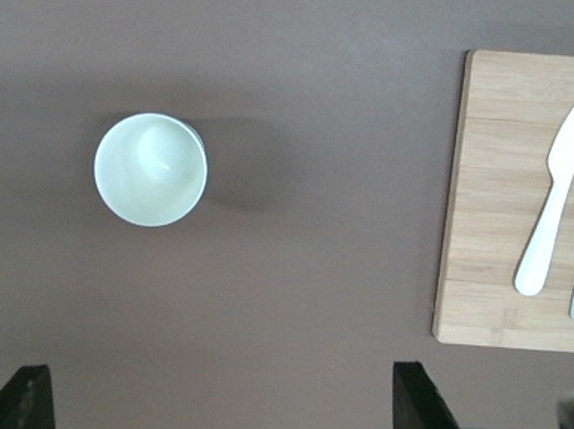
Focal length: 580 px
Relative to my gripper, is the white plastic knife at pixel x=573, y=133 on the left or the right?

right

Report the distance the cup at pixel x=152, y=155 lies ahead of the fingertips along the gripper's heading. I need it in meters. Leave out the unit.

0.305

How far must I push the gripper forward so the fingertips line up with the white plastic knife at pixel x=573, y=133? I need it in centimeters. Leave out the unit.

28.1

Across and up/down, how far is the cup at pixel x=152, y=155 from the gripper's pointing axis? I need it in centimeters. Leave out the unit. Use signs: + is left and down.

[+7.2, -3.0]

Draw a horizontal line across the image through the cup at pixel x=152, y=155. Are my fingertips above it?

no

